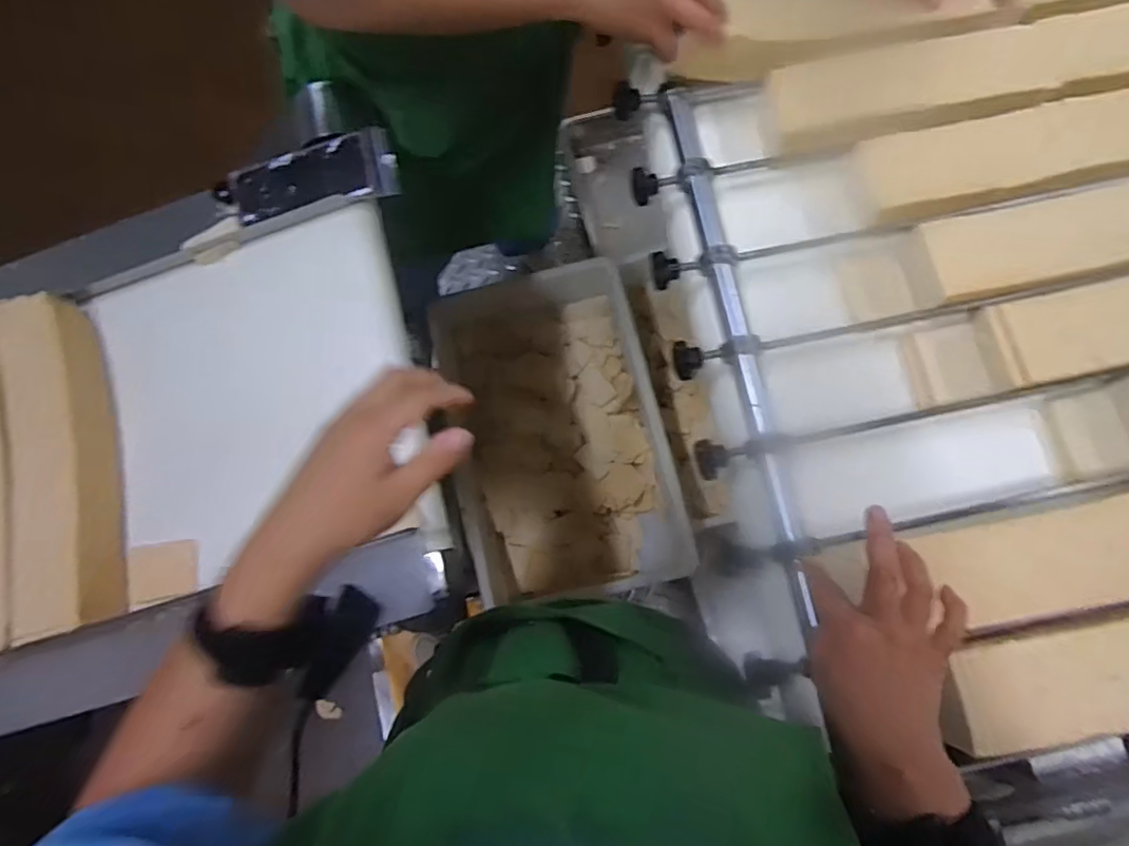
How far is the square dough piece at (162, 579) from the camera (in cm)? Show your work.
Endpoints: (127, 575), (197, 575)
Actual size ≈ 8.0 cm
Size in pixels = 197 - 127 = 70 px
Focal length ≈ 620 px
Depth = focal length · actual size / size in pixels = 620 · 8.0 / 70 = 70.9 cm
